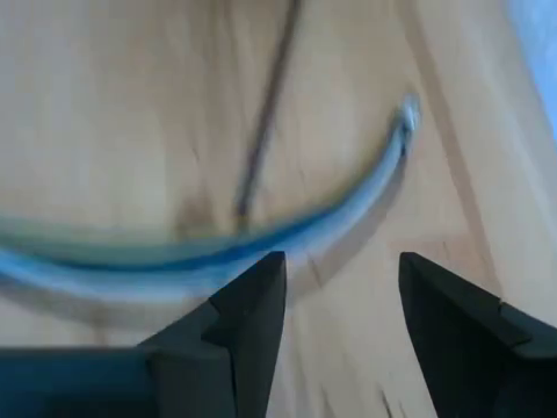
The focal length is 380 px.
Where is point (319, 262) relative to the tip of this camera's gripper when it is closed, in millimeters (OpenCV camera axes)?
(-3, 3, 43)

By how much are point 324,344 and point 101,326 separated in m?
0.08

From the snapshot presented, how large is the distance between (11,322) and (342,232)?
11.9cm

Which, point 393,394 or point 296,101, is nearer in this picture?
point 393,394

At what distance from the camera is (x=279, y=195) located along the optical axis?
0.16 meters

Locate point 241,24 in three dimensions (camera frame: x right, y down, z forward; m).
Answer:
(-0.018, -0.091, 0.190)

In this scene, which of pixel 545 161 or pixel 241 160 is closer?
pixel 241 160

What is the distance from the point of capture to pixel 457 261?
161 millimetres

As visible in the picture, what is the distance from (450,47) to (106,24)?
0.591ft

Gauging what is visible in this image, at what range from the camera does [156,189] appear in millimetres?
152

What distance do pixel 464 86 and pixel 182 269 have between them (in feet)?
0.57

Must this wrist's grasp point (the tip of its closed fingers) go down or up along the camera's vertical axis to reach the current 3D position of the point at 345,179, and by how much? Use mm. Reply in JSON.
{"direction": "up", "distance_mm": 31}

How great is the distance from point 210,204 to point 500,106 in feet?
0.55

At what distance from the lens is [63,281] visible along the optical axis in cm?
13.5

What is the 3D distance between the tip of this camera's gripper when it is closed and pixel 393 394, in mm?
62

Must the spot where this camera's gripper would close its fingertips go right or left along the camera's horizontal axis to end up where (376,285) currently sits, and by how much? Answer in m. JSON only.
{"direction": "right", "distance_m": 0.020}

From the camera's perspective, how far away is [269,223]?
0.15 m

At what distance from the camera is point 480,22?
22.2 cm

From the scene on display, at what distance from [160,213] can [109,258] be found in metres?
0.02

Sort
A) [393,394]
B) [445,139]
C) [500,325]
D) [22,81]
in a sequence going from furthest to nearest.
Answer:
[445,139] → [22,81] → [393,394] → [500,325]

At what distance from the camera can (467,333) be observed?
0.07 meters

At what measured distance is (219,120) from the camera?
0.17 metres

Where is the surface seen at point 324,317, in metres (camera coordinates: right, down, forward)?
(0.018, 0.041, 0.143)

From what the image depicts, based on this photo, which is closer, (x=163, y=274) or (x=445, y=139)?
(x=163, y=274)

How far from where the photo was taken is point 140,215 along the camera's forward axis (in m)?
0.15

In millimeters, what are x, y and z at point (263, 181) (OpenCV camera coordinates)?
(-6, -11, 161)

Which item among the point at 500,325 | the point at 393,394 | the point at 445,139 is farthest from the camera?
the point at 445,139
